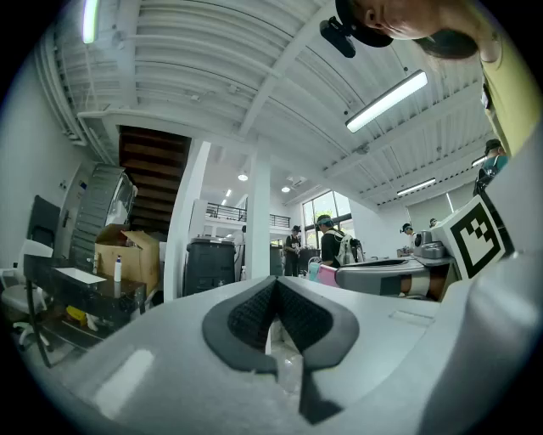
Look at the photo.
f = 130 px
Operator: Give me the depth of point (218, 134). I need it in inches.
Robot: roughly 58.0 in
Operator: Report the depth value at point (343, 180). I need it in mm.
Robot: roughly 2969 mm
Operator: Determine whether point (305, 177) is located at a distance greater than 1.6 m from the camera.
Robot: yes
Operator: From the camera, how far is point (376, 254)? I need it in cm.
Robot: roughly 429.1 cm
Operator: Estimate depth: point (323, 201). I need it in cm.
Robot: roughly 677.9 cm
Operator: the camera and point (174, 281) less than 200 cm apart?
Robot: yes
